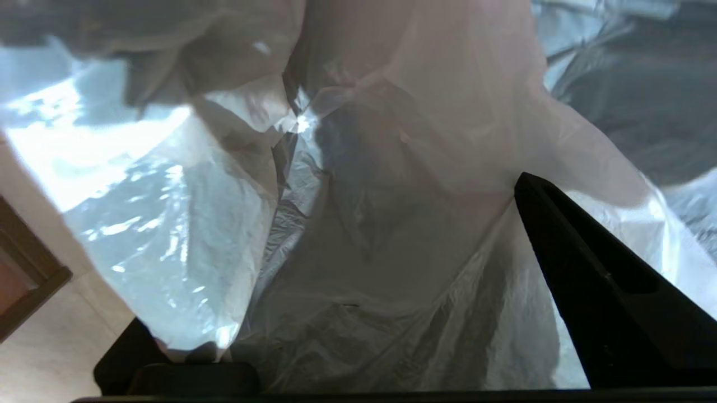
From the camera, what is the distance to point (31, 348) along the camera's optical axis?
0.609 metres

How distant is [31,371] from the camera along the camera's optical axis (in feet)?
2.107

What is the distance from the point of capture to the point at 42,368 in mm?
636

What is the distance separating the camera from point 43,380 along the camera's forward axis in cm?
65.8

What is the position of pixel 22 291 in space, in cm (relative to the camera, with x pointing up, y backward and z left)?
(-11.5, -47.5, 43.6)

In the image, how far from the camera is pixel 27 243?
1.594 feet

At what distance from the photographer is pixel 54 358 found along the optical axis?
0.623 metres

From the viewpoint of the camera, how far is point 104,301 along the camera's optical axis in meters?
0.558

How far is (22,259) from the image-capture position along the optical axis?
0.478 m

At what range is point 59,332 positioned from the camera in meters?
0.590
